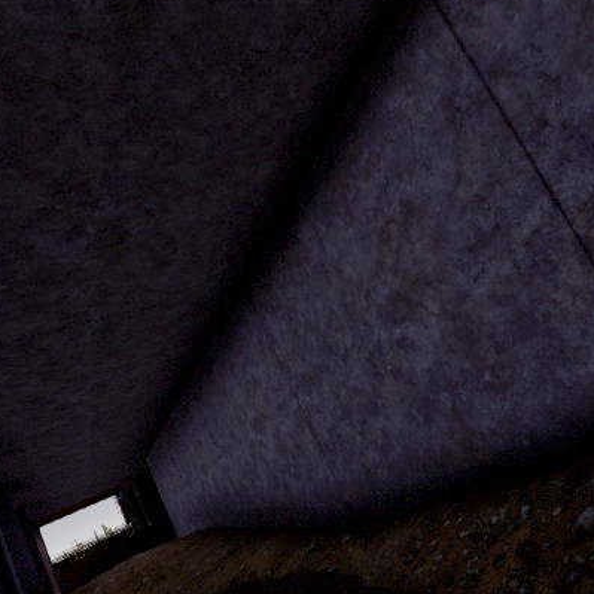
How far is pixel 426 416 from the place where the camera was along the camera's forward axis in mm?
3962

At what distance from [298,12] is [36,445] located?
28.4 feet

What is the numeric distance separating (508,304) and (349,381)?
2157mm

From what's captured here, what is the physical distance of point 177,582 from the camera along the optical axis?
308 inches

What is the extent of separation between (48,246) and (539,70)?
143 inches

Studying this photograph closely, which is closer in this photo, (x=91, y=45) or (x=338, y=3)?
(x=91, y=45)

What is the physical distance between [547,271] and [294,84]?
2163mm

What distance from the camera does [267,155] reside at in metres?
4.18

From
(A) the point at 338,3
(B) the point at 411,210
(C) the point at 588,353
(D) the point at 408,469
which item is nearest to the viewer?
(C) the point at 588,353

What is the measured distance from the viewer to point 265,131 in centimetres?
391

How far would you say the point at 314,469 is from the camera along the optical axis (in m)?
5.96

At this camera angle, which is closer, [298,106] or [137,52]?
[137,52]

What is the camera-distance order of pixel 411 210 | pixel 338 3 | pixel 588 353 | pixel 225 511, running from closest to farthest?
pixel 588 353 → pixel 338 3 → pixel 411 210 → pixel 225 511

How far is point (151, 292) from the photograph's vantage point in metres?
5.47

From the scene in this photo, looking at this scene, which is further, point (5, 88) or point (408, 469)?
point (408, 469)

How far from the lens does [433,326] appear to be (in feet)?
12.1

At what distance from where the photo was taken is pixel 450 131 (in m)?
3.22

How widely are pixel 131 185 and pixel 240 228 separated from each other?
1401 mm

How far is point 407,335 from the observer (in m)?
3.96

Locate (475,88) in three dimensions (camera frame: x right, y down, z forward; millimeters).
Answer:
(1111, -1251, 3010)

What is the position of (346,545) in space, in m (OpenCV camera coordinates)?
(0.55, 2.77, 4.93)

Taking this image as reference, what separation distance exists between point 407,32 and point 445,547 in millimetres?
3536

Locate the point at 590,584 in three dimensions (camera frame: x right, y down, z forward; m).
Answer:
(1.21, 1.19, 1.71)
